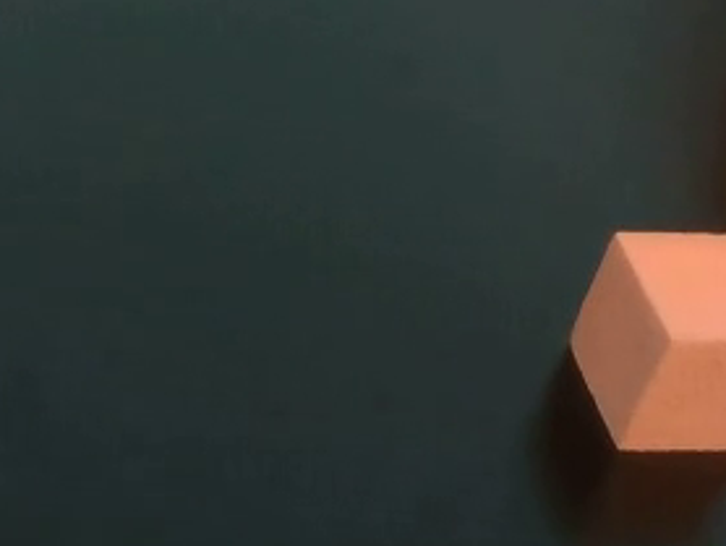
Is it point (x=568, y=259) or point (x=110, y=369) that's farther from the camera?
Answer:
point (x=568, y=259)
What is the depth value of point (x=244, y=322)? Report lengths in centimetres.
Answer:
40.0
Estimate depth: point (x=651, y=429). Report lengths in centimetres.
Answer:
39.1
